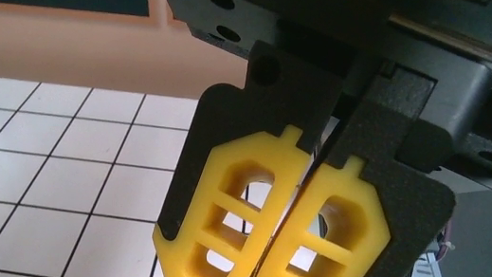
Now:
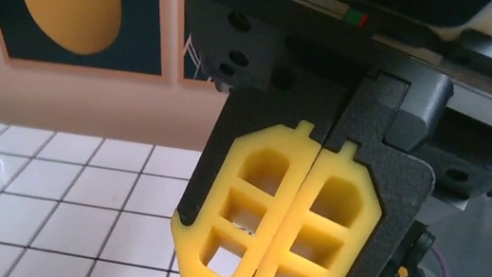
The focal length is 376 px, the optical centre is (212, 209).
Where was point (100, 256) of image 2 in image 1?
[93, 211]
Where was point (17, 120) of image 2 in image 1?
out of view
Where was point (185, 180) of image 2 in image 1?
[178, 130]
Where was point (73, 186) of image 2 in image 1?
[61, 140]
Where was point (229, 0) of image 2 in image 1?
moved
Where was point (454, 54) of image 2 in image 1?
moved
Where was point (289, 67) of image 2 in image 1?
moved
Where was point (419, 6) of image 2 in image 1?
moved
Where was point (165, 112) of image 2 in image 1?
[155, 58]
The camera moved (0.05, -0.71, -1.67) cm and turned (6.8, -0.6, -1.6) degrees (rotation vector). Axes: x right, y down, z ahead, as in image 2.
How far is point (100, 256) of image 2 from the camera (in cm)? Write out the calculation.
In image 1: (93, 211)
Lens distortion: small
Corrected for the turn = (93, 211) rotated by (-6.8, 0.6, 1.6) degrees = (96, 252)
Shift in x = 96 - 100 = -4 px, too small to triangulate
Depth ≈ 50.7 cm
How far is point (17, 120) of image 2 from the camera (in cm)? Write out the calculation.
In image 1: out of view, so can't triangulate
Depth ≈ 80.6 cm
